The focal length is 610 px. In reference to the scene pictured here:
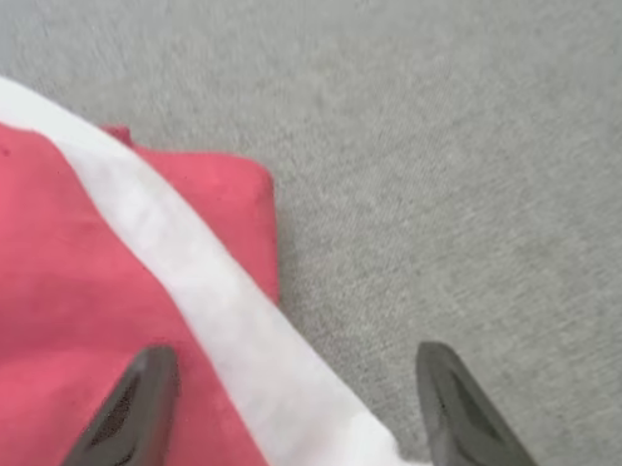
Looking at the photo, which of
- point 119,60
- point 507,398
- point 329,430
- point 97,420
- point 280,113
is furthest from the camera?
point 119,60

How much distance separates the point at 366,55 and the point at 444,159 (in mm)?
49

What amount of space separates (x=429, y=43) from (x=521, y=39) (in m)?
0.028

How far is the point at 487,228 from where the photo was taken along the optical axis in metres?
0.152

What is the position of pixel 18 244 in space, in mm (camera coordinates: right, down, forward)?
(-48, 2, 99)

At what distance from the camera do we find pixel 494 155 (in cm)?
16.7

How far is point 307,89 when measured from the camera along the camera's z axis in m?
0.187

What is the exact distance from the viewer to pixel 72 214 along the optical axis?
10.6 centimetres

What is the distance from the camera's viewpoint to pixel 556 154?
0.166 meters

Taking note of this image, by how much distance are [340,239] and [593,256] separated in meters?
0.060

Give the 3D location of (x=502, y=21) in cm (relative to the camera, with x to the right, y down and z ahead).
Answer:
(6.0, -6.6, 20.4)

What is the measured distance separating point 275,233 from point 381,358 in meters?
0.038

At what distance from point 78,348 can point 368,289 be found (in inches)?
2.70

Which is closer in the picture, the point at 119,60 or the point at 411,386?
the point at 411,386

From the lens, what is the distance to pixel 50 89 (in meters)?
0.198

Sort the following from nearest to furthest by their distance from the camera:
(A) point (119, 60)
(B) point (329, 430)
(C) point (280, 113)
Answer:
(B) point (329, 430), (C) point (280, 113), (A) point (119, 60)

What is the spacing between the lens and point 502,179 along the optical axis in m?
0.161

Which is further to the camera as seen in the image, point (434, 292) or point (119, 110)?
point (119, 110)

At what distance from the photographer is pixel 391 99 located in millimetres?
182

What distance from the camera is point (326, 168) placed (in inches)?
6.57

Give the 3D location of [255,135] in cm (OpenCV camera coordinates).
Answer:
(-1.6, -2.7, 17.6)

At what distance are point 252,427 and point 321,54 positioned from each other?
0.132 meters

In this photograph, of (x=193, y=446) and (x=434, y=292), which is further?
(x=434, y=292)
